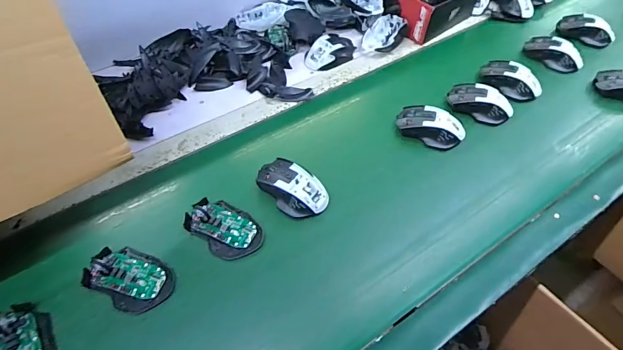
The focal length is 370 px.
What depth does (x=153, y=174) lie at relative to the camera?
590 millimetres

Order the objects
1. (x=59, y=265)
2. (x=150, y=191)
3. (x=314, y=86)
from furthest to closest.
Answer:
(x=314, y=86), (x=150, y=191), (x=59, y=265)

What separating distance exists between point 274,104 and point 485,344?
2.266 feet

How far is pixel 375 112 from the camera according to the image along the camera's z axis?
0.70 m

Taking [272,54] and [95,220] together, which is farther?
[272,54]

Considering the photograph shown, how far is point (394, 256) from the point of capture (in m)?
0.58

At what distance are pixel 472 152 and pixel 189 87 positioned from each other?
1.803 feet

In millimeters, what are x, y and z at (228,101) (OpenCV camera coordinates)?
(-155, -137, 693)

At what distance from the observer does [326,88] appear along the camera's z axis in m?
0.72

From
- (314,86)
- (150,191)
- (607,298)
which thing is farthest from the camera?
(607,298)

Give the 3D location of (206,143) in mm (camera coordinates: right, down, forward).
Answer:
(-181, -55, 645)

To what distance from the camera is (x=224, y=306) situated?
0.50 metres

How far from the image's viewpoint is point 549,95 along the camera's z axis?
763 millimetres

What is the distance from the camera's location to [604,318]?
1.07 meters

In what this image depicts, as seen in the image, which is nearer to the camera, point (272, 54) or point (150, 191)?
point (150, 191)

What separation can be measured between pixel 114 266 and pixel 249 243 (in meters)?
0.18

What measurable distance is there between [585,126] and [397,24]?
0.42m

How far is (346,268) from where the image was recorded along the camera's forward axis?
1.853ft

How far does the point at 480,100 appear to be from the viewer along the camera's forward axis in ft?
2.19

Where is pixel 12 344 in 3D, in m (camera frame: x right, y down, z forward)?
(-0.353, 0.201, 0.439)

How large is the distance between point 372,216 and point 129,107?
469 millimetres

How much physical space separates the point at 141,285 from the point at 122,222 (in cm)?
10.5

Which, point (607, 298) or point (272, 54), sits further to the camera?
point (607, 298)
